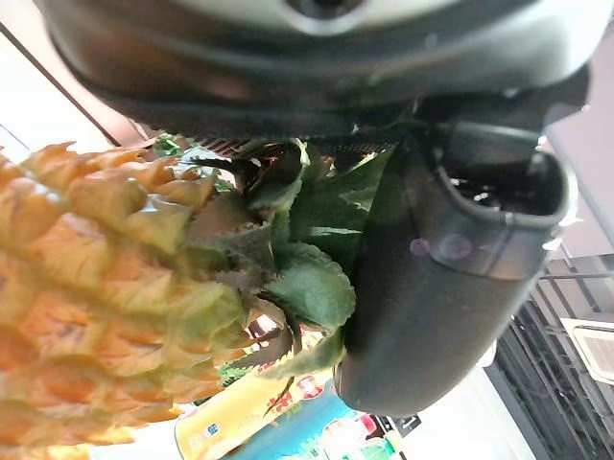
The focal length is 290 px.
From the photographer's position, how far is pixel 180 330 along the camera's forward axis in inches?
3.16

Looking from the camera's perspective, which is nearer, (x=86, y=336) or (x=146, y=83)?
(x=146, y=83)

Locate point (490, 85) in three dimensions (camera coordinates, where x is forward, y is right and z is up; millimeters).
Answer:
(48, 29, 26)

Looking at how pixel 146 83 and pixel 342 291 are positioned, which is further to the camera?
pixel 342 291

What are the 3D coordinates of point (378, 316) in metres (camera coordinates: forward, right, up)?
(0.074, 0.015, -0.019)

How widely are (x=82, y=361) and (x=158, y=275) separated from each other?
0.03 m

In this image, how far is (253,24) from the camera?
0.04 metres

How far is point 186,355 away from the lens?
8.3 cm

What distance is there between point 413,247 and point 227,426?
39.2 centimetres

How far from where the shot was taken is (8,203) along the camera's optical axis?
2.83 inches

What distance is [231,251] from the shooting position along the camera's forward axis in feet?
0.26

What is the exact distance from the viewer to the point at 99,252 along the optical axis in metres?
0.07

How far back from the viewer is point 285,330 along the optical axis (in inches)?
3.58

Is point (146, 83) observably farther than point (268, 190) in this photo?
No

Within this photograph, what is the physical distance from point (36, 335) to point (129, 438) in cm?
4.5

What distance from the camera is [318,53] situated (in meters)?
0.04
